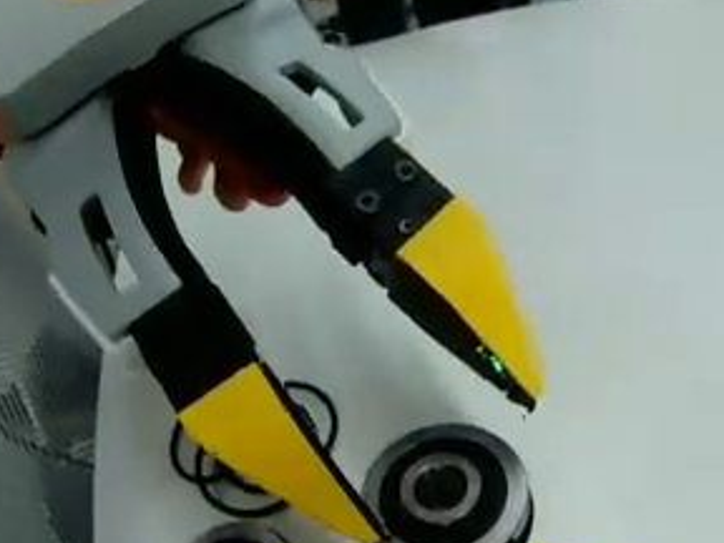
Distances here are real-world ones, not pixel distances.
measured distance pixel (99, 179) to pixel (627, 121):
28.6 centimetres
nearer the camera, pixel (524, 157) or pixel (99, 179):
pixel (99, 179)
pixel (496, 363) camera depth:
11.4 centimetres
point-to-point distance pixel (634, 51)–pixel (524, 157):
21.8 centimetres
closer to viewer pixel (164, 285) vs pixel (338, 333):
pixel (164, 285)
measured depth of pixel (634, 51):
38.1 centimetres
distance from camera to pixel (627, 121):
28.2 centimetres
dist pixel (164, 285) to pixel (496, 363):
7.4 centimetres
